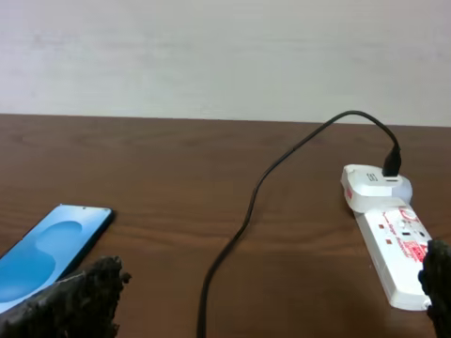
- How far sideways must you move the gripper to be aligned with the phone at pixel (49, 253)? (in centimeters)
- 21.1 centimeters to the left
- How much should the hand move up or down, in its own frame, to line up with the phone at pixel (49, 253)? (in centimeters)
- 13.1 centimeters down
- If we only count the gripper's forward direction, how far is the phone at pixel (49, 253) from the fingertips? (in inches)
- ~6.5 inches
